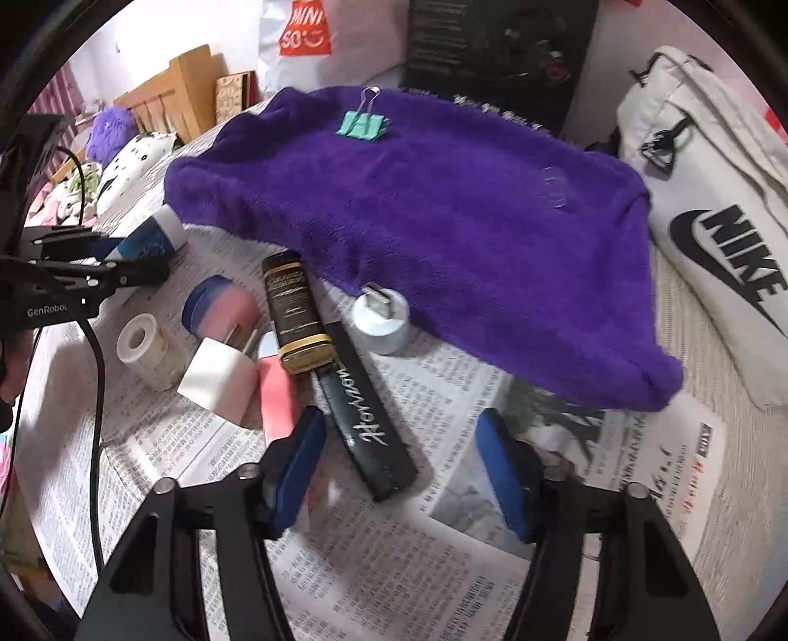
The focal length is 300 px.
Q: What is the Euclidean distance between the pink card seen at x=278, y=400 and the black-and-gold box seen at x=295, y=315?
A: 3.7 cm
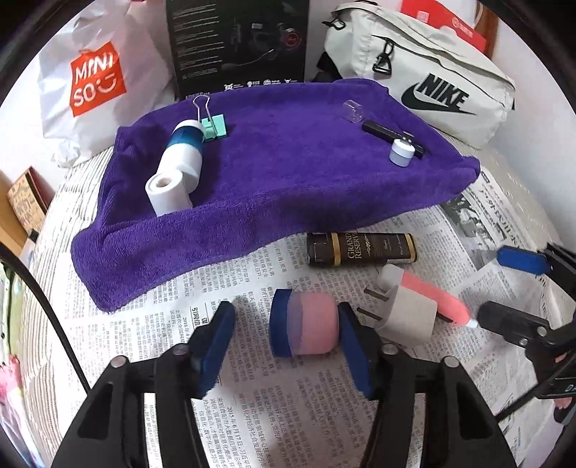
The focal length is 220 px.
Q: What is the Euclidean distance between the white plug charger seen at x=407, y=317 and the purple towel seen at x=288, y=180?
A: 13.3 cm
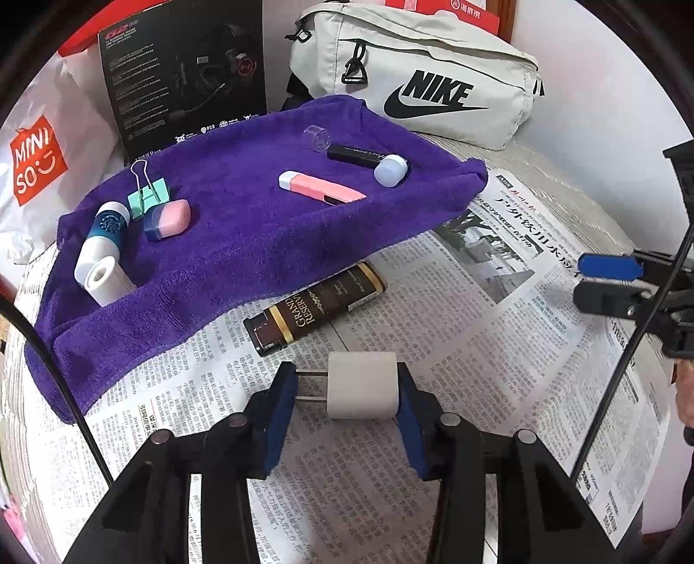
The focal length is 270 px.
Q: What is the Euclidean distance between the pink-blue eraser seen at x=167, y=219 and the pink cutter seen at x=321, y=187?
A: 11.9 cm
